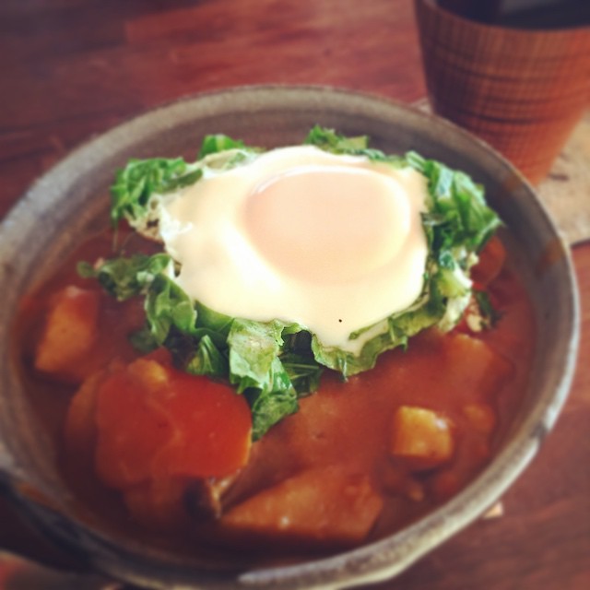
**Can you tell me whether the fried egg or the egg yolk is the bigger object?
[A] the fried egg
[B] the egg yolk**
[A] the fried egg

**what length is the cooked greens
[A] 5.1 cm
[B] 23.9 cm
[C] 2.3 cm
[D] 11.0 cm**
[D] 11.0 cm

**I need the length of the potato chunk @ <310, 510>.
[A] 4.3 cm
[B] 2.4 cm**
[A] 4.3 cm

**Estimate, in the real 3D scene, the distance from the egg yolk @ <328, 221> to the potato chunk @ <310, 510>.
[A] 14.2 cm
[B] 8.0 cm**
[B] 8.0 cm

